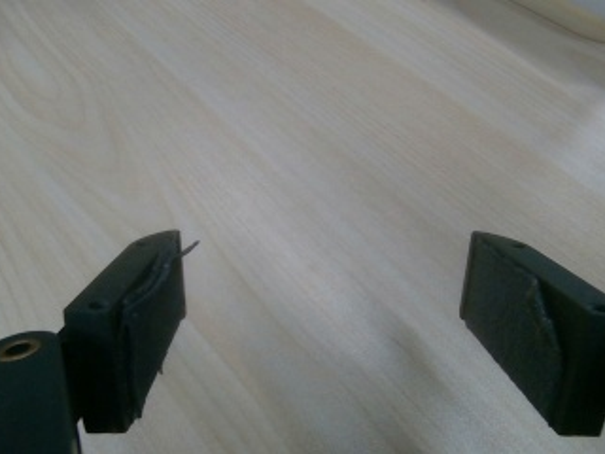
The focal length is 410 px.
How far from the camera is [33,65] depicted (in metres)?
0.184

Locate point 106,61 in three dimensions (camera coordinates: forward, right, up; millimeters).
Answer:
(186, -91, 77)

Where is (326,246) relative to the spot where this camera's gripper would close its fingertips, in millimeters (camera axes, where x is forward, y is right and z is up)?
(28, 4, 0)

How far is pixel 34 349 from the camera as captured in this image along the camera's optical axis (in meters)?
0.061

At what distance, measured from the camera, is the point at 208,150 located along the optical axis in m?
0.160

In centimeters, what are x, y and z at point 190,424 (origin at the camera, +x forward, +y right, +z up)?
(11.2, -3.1, -5.5)

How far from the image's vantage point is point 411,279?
135mm

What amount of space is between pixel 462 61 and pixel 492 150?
52mm

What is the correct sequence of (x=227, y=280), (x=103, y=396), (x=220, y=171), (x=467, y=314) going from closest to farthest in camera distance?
(x=103, y=396) → (x=467, y=314) → (x=227, y=280) → (x=220, y=171)

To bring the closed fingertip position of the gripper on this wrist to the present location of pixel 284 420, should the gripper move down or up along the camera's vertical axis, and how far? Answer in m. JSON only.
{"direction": "down", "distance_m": 0.047}

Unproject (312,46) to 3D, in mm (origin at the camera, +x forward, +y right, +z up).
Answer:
(192, 5, 85)

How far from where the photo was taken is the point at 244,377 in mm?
119

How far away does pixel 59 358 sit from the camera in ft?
0.192

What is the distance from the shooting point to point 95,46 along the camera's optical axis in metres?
0.191

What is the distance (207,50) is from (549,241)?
0.163 meters

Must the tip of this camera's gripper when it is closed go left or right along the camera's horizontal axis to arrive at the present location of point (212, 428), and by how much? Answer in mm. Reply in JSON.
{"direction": "left", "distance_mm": 29}

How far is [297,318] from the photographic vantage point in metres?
0.128

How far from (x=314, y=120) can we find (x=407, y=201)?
2.03 inches

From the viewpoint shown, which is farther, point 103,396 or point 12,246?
point 12,246

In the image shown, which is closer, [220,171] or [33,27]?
[220,171]

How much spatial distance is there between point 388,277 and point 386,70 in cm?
9.9

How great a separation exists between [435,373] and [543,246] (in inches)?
2.36

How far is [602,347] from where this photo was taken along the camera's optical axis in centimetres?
6.6

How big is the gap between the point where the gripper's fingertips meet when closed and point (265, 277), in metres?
0.029

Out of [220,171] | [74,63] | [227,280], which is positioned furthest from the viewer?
[74,63]

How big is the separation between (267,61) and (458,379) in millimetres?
150

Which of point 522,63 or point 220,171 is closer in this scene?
point 220,171
